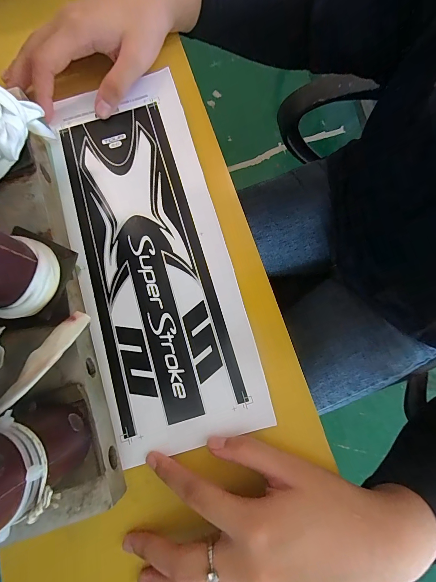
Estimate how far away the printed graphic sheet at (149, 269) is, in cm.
24.0
